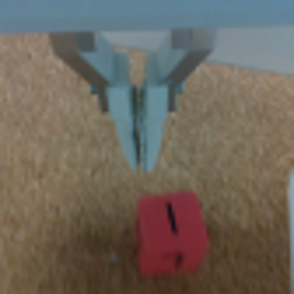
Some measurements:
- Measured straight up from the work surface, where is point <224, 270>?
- 0 millimeters
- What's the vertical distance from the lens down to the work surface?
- 217 millimeters
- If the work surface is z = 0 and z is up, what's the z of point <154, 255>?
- 29 millimeters
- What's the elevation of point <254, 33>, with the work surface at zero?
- 23 millimeters
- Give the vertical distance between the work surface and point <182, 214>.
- 37 millimeters
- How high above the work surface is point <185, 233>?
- 36 millimeters
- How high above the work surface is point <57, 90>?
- 0 millimeters
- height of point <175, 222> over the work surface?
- 33 millimeters
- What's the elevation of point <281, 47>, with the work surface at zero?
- 17 millimeters
